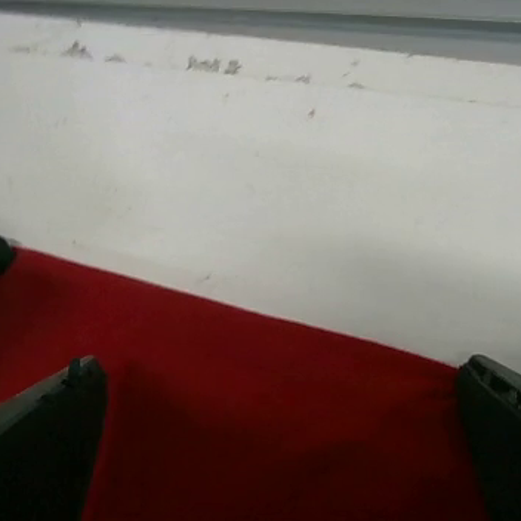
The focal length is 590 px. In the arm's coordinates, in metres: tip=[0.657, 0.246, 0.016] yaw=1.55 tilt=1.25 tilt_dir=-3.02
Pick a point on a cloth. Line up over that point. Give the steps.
Cloth: at (284, 483)
Spot straight below the gripper: (302, 385)
Offset right in the image ≈ -0.004 m
Offset up in the image ≈ -0.025 m
Image right, in the arm's axes = (cos(yaw), sin(yaw)) = (cos(1.55), sin(1.55)) = (0.021, 1.000)
Image up, in the arm's axes = (-sin(yaw), cos(yaw)) = (-1.000, 0.021)
Move = offset right * image right + offset up * image up = -0.004 * (0.021, 1.000) + (-0.025) * (-1.000, 0.021) = (0.025, -0.005) m
Target = tip + move = (0.657, 0.246) + (0.025, -0.005) = (0.682, 0.241) m
Distance to move = sqrt(0.025^2 + (-0.005)^2) = 0.025 m
Lined up already (within 0.02 m)? 0.025 >= 0.02, so no
